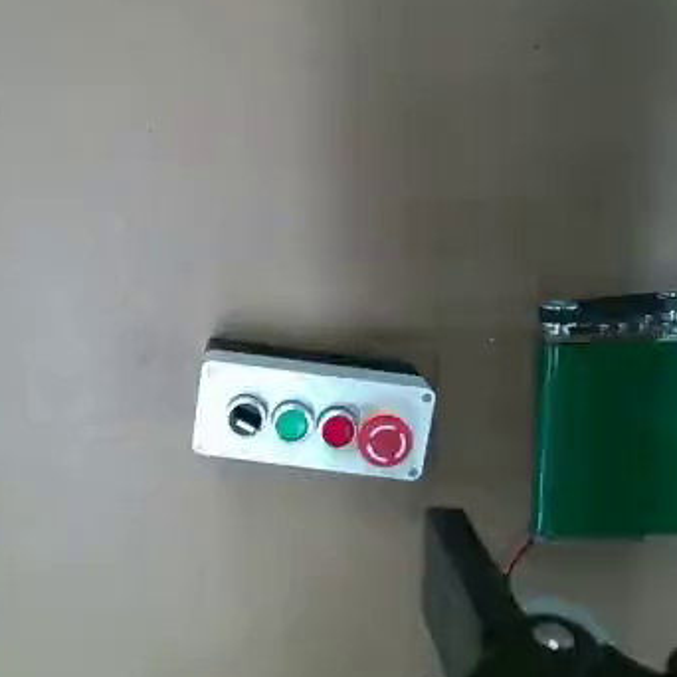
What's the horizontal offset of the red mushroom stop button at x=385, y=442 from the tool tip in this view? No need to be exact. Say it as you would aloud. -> right: one hundred millimetres
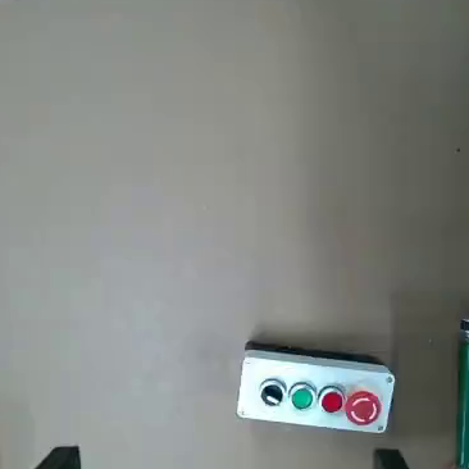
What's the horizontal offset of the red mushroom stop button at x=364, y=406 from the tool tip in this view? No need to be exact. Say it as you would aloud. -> right: one hundred eighteen millimetres
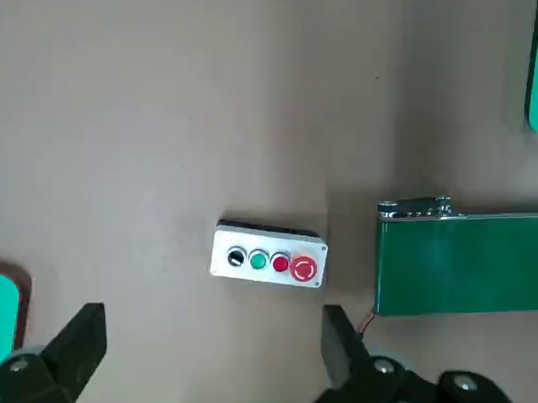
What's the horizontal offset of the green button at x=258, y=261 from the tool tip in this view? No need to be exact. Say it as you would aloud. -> right: thirty-five millimetres
